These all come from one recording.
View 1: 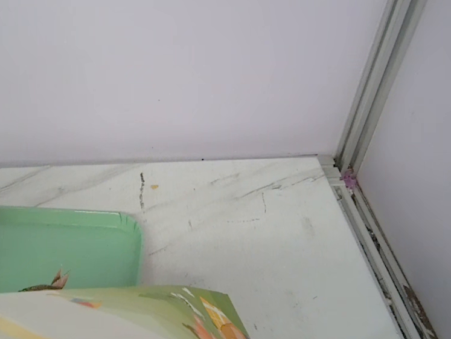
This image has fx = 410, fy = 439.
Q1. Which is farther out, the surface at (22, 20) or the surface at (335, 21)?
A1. the surface at (335, 21)

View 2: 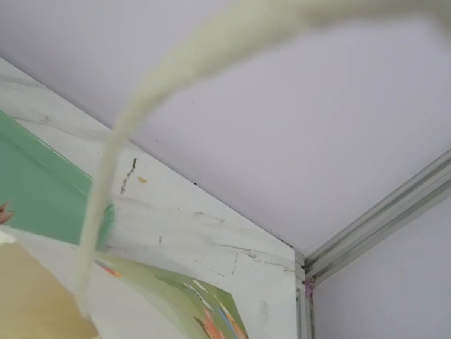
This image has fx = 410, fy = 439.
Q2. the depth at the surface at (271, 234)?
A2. 651 mm

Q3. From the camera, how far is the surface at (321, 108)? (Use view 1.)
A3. 653 mm

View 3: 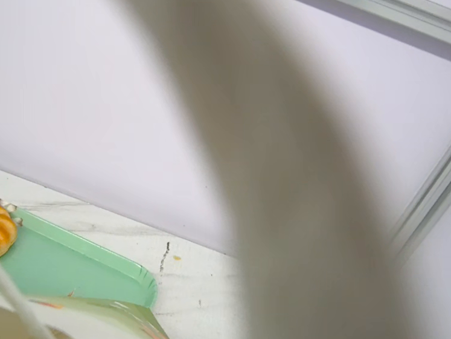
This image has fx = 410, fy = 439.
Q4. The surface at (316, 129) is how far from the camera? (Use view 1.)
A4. 672 mm

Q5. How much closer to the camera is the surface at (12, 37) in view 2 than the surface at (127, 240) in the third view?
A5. 89 mm

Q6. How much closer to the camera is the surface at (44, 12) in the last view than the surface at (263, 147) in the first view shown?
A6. 116 mm

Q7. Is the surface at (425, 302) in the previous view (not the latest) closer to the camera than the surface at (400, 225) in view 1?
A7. yep

